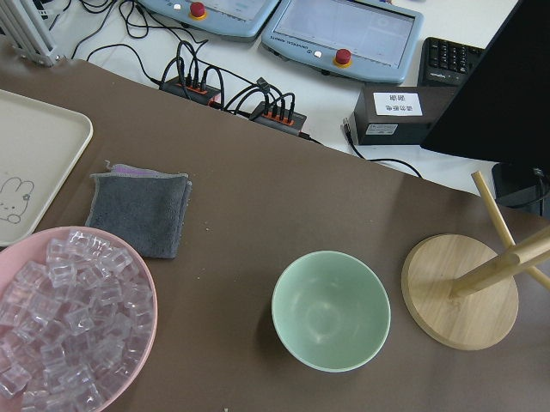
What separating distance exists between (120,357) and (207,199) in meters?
0.233

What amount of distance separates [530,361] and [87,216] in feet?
1.970

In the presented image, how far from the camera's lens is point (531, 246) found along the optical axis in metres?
0.288

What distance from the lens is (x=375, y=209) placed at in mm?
567

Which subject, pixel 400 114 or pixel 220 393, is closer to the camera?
pixel 220 393

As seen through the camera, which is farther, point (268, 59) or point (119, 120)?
point (268, 59)

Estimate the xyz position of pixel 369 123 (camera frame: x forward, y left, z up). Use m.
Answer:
(0.679, -0.159, 0.140)

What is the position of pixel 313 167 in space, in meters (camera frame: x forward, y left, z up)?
(0.591, -0.055, 0.055)

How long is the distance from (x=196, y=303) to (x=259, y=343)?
0.094 meters

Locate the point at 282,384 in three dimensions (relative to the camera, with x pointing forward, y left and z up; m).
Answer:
(0.464, -0.007, -0.211)

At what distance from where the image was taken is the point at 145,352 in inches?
15.10

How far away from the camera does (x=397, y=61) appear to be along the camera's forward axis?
30.84 inches

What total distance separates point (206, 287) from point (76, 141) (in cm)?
29.9

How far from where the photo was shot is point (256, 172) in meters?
0.583

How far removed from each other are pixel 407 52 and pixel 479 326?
546 mm

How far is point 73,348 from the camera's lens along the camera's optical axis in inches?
16.73

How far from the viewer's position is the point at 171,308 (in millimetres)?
495

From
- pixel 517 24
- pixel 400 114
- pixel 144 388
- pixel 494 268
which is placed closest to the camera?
pixel 517 24

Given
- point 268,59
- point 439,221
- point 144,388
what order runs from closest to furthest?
point 144,388
point 439,221
point 268,59

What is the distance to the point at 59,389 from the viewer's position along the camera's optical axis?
0.393m

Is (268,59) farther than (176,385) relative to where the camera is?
Yes

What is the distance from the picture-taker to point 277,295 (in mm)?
454

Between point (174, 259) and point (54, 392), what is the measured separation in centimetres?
19.3
